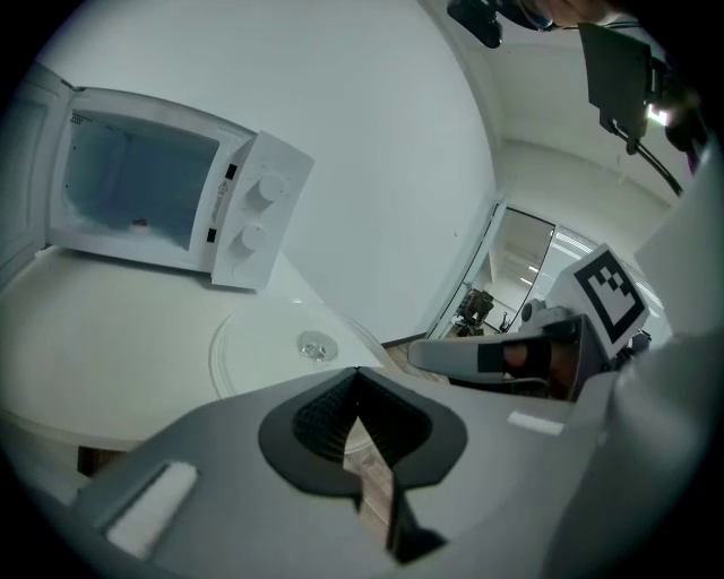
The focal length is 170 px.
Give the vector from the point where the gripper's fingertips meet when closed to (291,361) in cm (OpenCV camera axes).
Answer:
(-9.5, 4.0, 8.8)

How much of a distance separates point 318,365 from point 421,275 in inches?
55.90

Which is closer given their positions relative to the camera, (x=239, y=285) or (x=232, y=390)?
(x=232, y=390)

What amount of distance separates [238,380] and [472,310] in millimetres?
4698

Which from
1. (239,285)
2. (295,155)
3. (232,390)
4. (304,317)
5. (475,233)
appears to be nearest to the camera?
(232,390)

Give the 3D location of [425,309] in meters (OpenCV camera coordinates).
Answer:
(0.791, 0.263, 1.973)

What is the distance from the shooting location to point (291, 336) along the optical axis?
0.24 metres

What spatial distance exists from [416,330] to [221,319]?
2230 mm

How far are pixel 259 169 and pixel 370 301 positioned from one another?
3.451 ft

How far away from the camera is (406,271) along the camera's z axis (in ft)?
4.26

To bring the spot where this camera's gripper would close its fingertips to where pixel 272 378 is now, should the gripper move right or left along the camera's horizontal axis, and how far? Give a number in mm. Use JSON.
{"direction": "left", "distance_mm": 105}

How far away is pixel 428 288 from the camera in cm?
171.5

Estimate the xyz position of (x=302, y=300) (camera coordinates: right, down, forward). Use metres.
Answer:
(-0.124, 0.027, 0.357)

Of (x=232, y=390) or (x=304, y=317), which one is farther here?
(x=304, y=317)

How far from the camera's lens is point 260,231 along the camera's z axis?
0.22 meters

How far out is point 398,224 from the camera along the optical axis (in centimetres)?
98.4

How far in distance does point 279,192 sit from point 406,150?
0.87 meters

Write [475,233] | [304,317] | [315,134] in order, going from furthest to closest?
1. [475,233]
2. [315,134]
3. [304,317]

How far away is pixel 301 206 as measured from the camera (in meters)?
0.60

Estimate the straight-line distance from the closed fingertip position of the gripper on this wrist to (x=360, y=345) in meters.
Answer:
0.20

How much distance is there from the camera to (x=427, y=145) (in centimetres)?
80.4

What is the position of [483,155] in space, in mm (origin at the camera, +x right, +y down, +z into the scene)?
(1265, -1359, 1262)

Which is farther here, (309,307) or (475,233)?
(475,233)

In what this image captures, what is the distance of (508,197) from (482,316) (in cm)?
288.9

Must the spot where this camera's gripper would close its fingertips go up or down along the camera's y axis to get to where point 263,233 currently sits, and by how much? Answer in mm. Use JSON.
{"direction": "up", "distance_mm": 134}

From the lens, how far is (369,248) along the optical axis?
929 mm

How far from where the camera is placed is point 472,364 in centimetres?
9.5
